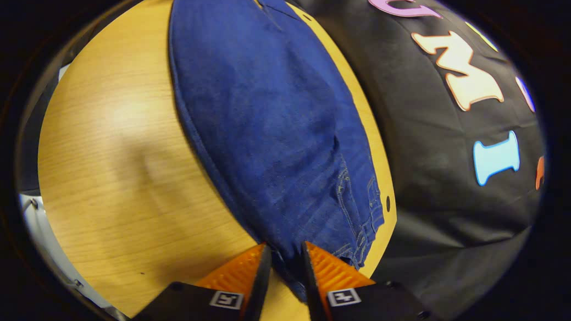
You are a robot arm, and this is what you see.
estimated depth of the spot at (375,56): 0.505 m.
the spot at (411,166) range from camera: 0.535 m.
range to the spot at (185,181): 0.104 m.
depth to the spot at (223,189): 0.121 m.
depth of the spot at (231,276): 0.076 m.
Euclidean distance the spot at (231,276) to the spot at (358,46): 0.827 m.
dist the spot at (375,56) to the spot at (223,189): 0.741 m.
